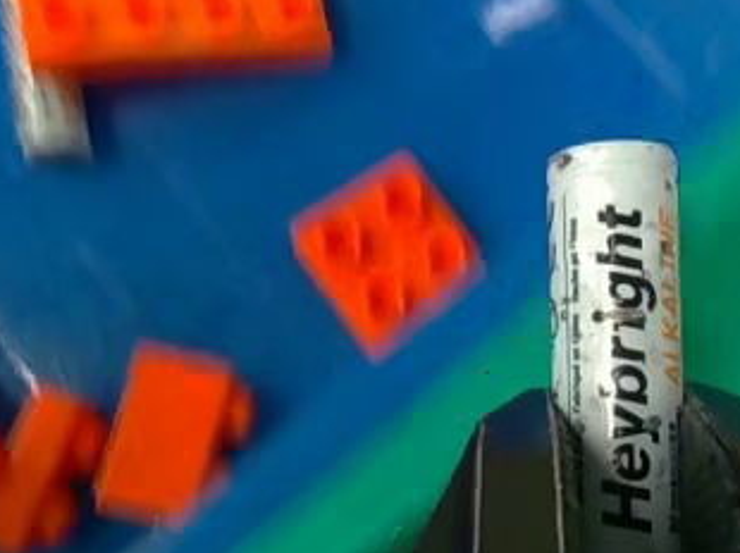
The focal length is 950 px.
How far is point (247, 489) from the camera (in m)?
0.143
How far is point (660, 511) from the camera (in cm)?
9.0
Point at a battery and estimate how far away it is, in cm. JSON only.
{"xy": [614, 206], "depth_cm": 9.4}
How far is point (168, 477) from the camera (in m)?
0.178
